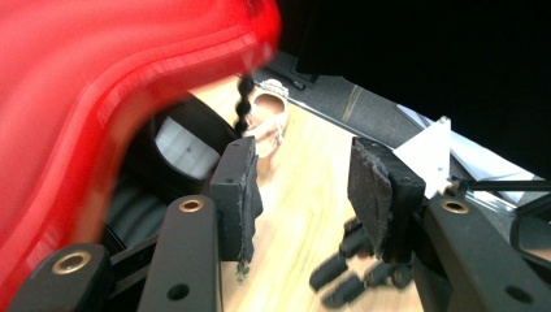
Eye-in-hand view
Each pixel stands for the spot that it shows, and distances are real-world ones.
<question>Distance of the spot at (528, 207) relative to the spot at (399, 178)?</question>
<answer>72.1 inches</answer>
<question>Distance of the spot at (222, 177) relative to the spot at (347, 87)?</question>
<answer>65.3 inches</answer>
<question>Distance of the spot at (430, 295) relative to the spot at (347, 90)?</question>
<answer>64.8 inches</answer>
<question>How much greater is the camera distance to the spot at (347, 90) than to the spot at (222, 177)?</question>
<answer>60.5 inches</answer>
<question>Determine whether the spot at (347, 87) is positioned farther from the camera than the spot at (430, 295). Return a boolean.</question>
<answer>true</answer>
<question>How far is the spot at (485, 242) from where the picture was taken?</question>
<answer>2.3 inches</answer>
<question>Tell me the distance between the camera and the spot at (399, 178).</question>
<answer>3.0 inches</answer>
